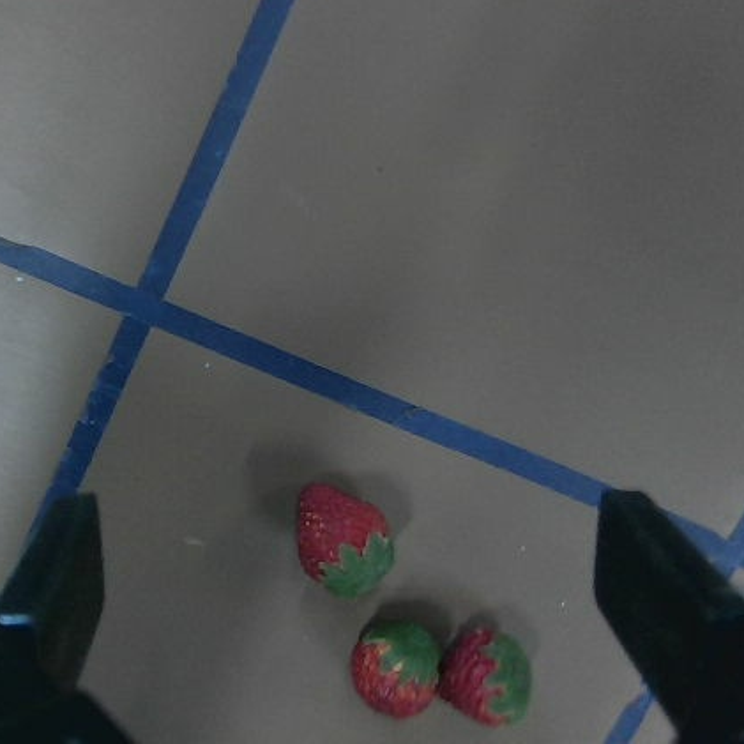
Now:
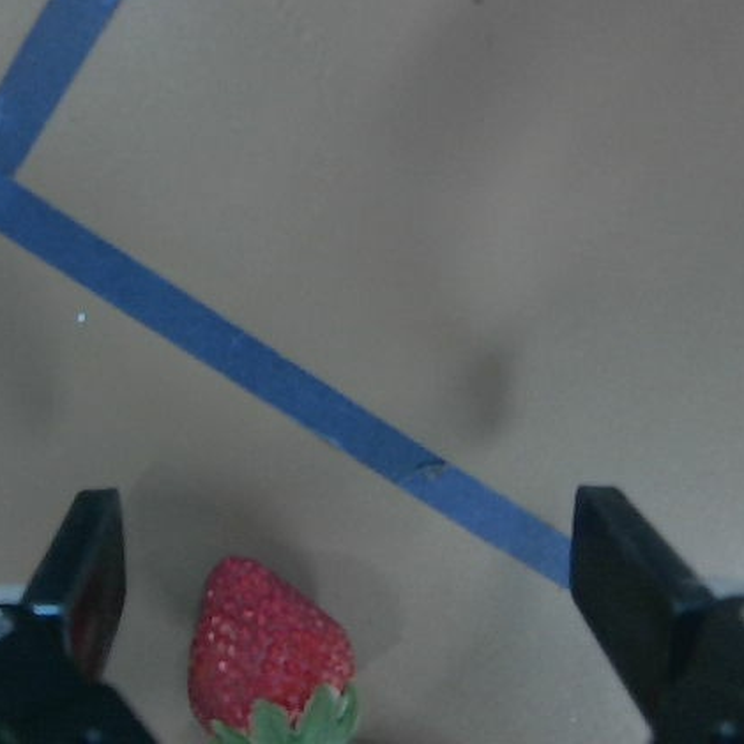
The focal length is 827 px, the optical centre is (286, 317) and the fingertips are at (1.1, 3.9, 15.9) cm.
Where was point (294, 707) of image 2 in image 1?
[360, 545]
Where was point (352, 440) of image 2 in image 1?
[363, 404]
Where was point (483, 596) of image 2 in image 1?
[455, 481]
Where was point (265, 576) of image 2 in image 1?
[330, 489]
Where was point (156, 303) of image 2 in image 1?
[245, 349]
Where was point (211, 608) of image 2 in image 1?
[304, 510]
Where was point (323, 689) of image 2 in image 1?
[374, 534]
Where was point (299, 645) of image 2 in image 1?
[356, 516]
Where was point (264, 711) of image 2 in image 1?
[344, 549]
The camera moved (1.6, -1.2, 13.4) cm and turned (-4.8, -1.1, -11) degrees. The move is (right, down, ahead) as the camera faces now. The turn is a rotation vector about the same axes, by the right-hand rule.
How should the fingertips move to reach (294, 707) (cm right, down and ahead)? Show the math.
Same point in image 1: (360, 545)
Lens distortion: small
Corrected for the turn = (360, 545) rotated by (4.8, 1.1, 11) degrees = (337, 484)
Disparity in y = 484 - 707 = -223 px
Pixels from centre = 484 - 317 = 167 px
Depth = (focal length * move down - pixels from centre * move ahead) / disparity = (827 * (-1.2) - 167 * 13.4) / (-223) = (-992.4 - 2237.8) / (-223) = -3230.2 / (-223) = 14.5 cm
Right of the camera = (x - centre x) * depth / focal length = (294 - 286) * 14.5 / 827 = 0.1 cm
Down from the camera = (y - centre y) * depth / focal length = (707 - 317) * 14.5 / 827 = 6.8 cm
From the fingertips = (right, down, depth) - fingertips = (0.1, 6.8, 14.5) - (1.1, 3.9, 15.9) = (-1.0, 2.9, -1.4) cm
Is that point where the fingertips would close? no
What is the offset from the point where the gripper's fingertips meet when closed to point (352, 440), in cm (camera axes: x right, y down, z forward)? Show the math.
Same point in image 1: (363, 404)
Lens distortion: small
Corrected for the turn = (363, 404) rotated by (4.8, 1.1, 11) degrees = (367, 349)
Disparity in y = 349 - 440 = -91 px
Pixels from centre = 349 - 317 = 32 px
Depth = (focal length * move down - pixels from centre * move ahead) / disparity = (827 * (-1.2) - 32 * 13.4) / (-91) = (-992.4 - 428.8) / (-91) = -1421.2 / (-91) = 15.6 cm
Right of the camera = (x - centre x) * depth / focal length = (352 - 286) * 15.6 / 827 = 1.2 cm
Down from the camera = (y - centre y) * depth / focal length = (440 - 317) * 15.6 / 827 = 2.3 cm
From the fingertips = (right, down, depth) - fingertips = (1.2, 2.3, 15.6) - (1.1, 3.9, 15.9) = (0.1, -1.6, -0.3) cm
Is that point where the fingertips would close? maybe
